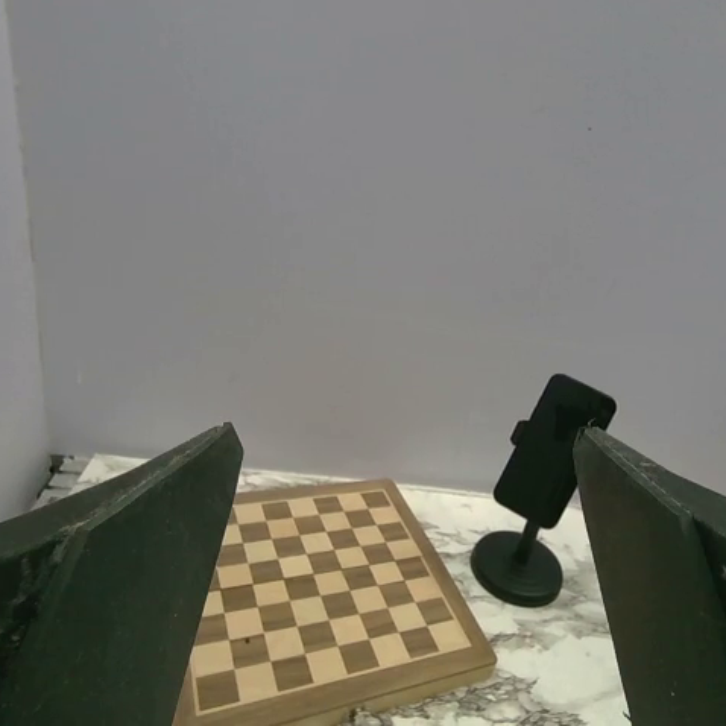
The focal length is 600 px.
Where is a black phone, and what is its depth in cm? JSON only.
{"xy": [536, 483], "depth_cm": 59.1}
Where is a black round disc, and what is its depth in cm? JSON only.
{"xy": [533, 582], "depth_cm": 68.4}
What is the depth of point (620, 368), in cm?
78.4
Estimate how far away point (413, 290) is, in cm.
70.4
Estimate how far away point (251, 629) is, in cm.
53.9
